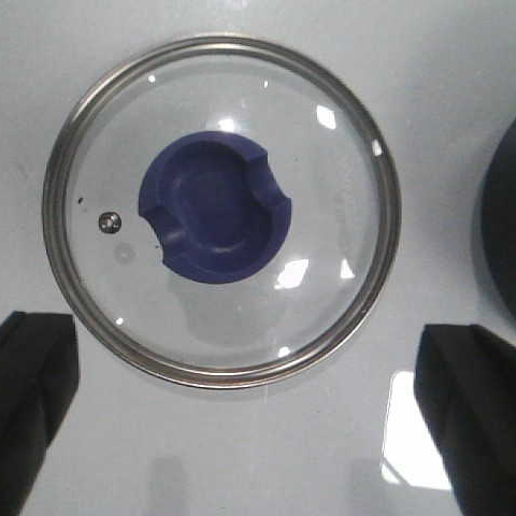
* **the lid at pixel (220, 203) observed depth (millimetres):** 212
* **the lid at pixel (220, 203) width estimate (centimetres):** 17
